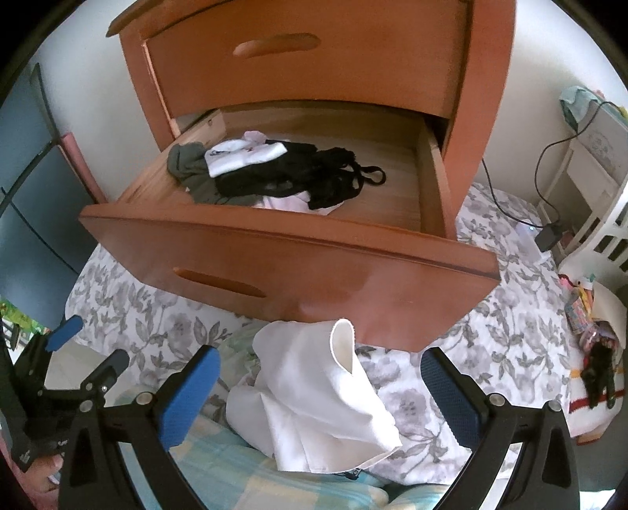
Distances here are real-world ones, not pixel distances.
point-to-point distance point (304, 442)–point (358, 371) ... 11.0 cm
point (448, 449) z distance from camera ... 25.0 cm
nearest to cam (point (279, 240)|point (307, 447)) ... point (279, 240)
point (304, 442) camera range ... 19.6 cm
point (146, 273) camera depth ... 23.9 cm
nearest pick (point (358, 371), point (170, 357)) ... point (358, 371)
